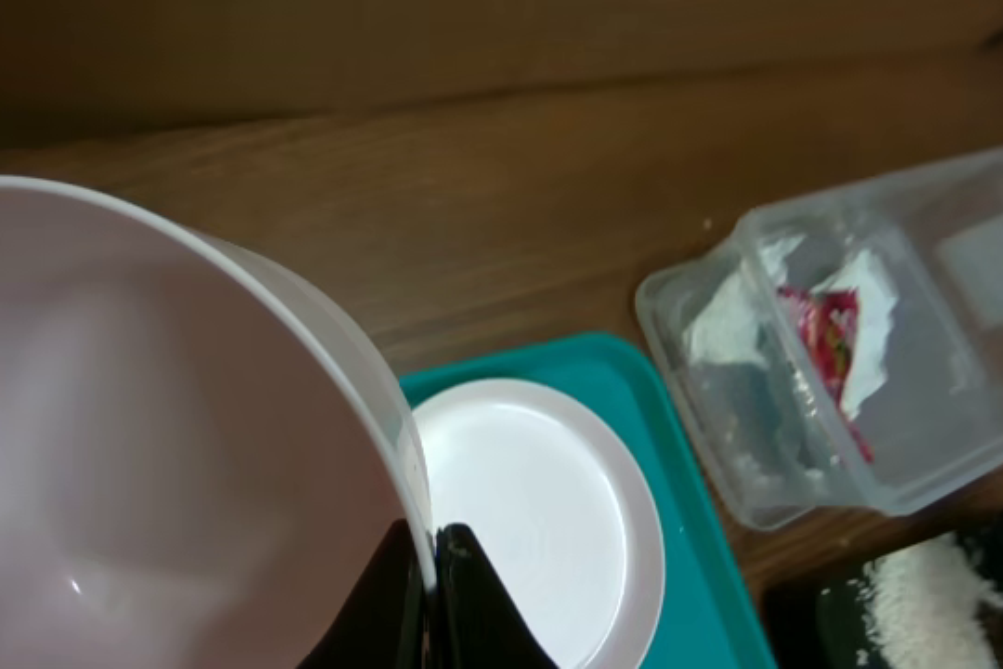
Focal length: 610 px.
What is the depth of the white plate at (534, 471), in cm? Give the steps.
True size ~ 17.9 cm
Opposite edges: (449, 390), (654, 628)
Apparent size = sqrt((654 - 449)**2 + (628 - 390)**2) = 314 px
Depth = focal length * true size / apparent size = 610 * 17.9 / 314 = 34.8 cm
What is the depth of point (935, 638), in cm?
41.0
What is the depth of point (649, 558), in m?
0.36
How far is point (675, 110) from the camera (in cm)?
52.2
